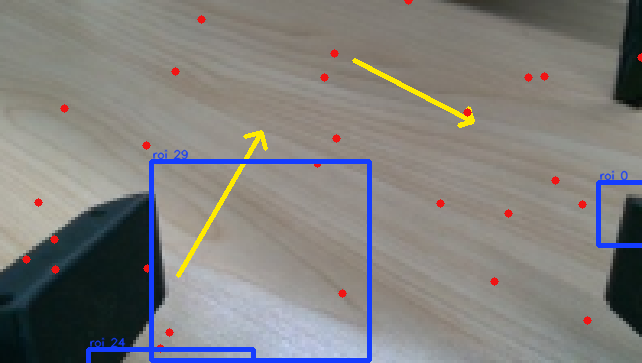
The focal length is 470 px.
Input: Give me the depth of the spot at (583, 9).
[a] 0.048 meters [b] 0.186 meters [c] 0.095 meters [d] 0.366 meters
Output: [d] 0.366 meters
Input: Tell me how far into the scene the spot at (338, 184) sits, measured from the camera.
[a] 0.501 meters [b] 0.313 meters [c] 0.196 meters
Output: [c] 0.196 meters
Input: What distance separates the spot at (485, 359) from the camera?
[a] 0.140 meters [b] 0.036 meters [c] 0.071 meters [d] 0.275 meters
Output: [a] 0.140 meters
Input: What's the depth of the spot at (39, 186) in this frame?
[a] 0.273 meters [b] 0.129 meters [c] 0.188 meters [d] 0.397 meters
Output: [c] 0.188 meters
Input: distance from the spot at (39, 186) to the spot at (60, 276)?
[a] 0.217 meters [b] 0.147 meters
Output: [b] 0.147 meters
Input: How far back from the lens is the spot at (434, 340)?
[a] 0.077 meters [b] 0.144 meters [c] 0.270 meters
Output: [b] 0.144 meters
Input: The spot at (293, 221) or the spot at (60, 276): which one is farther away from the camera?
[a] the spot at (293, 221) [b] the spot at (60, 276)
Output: [a] the spot at (293, 221)
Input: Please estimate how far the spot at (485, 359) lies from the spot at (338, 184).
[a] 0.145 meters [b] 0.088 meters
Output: [b] 0.088 meters
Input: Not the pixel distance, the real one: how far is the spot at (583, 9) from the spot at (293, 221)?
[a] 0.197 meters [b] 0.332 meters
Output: [b] 0.332 meters
